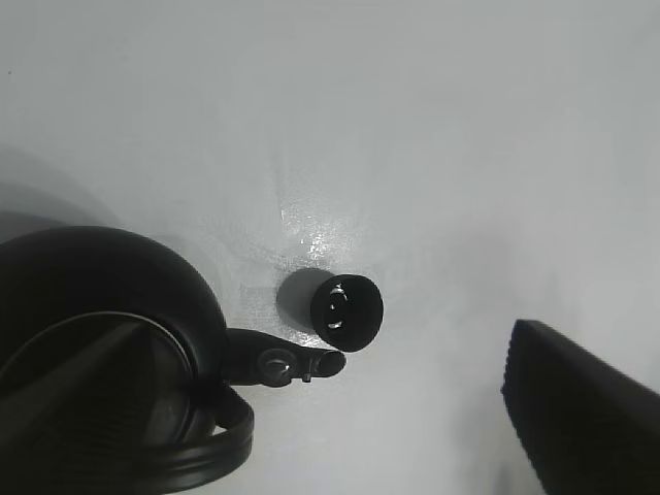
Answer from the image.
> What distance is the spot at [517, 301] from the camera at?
46.6 cm
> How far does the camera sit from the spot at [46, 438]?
7.8 cm
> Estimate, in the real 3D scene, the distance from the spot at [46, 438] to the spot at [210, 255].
24.1 cm
